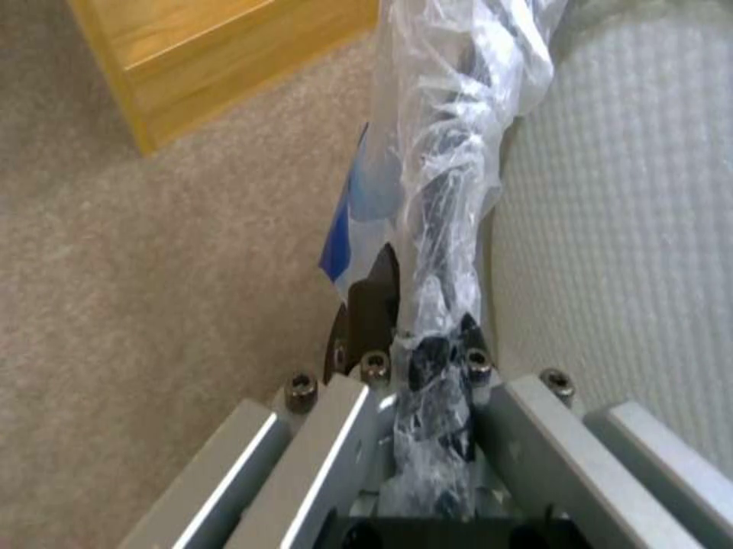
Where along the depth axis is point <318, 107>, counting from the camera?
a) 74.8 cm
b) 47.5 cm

b

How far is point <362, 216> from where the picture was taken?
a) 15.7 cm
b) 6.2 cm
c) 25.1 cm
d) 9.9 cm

a

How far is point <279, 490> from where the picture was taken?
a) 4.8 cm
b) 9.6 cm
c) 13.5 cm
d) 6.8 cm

d

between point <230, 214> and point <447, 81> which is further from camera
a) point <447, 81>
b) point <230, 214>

b

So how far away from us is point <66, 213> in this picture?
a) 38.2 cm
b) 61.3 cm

a

